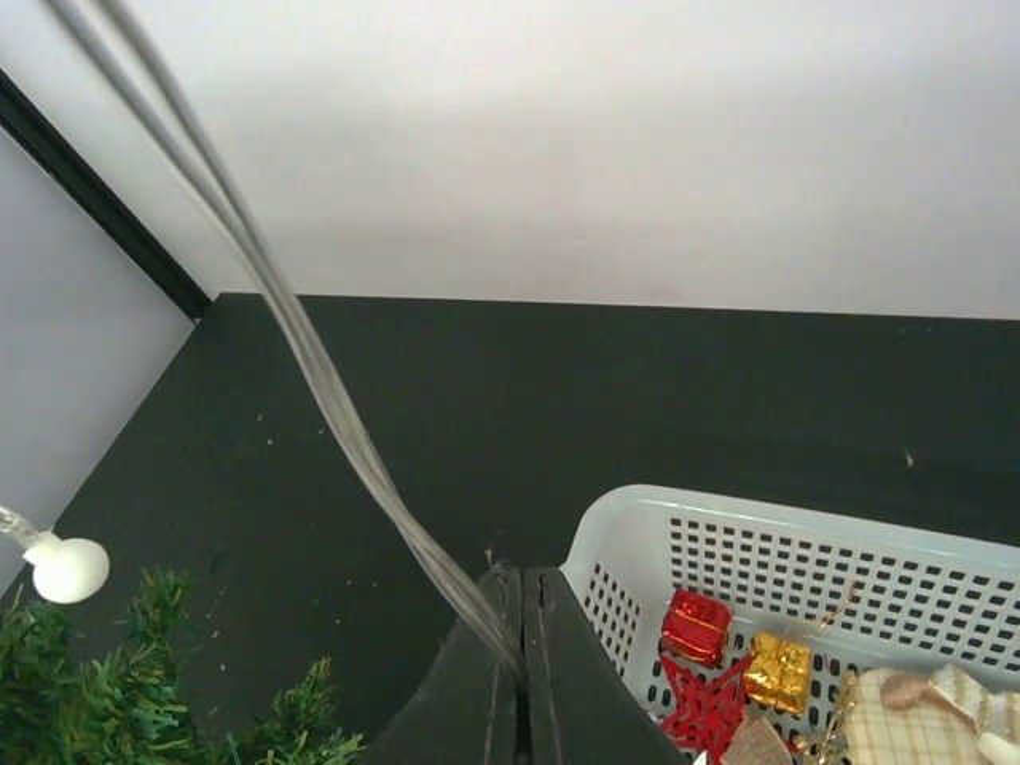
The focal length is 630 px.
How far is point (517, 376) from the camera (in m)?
0.606
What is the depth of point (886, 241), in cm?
47.6
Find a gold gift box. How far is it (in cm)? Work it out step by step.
Location: (778, 671)
Edges: (770, 708), (787, 641)
Span in the image = sqrt((787 - 770)^2 + (708 - 641)^2) = 69 px
Real span ≈ 4.1 cm
Distance from the camera = focal length * real span / span in the image = 630 * 4.1 / 69 = 37.4 cm
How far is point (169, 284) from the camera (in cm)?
81.3
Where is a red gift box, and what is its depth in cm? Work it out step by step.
Location: (697, 627)
Edges: (684, 656), (709, 597)
Span in the image = sqrt((709 - 684)^2 + (656 - 597)^2) = 64 px
Real span ≈ 3.9 cm
Distance from the camera = focal length * real span / span in the image = 630 * 3.9 / 64 = 38.4 cm
